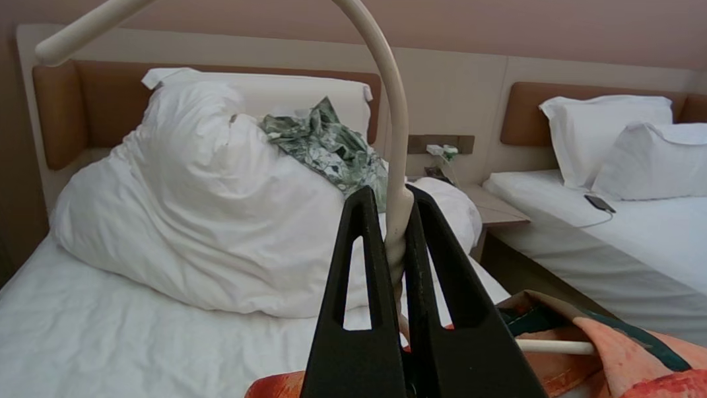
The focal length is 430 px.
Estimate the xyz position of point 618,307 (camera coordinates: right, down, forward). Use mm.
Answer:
(889, 364, 1418)

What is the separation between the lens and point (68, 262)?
1019mm

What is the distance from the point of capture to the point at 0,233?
1381 millimetres

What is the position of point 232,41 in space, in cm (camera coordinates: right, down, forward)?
(-43.3, -56.0, 156.0)

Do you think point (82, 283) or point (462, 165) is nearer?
point (82, 283)

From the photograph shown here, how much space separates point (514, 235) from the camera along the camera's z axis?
6.068ft

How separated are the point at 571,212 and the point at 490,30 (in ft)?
2.803

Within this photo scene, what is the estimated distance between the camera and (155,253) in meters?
0.939

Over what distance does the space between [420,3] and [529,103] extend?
0.699m

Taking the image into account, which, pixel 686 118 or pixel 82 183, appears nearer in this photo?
pixel 82 183

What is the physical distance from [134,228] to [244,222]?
0.880 feet

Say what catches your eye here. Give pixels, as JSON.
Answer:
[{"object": "hanger", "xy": [397, 175]}]

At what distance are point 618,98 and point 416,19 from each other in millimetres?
1108

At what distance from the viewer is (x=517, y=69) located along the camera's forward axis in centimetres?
197.9

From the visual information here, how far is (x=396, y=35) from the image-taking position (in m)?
1.788

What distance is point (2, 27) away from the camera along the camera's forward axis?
4.164 ft

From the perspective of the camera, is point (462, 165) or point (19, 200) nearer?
point (19, 200)

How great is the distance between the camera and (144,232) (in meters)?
0.955
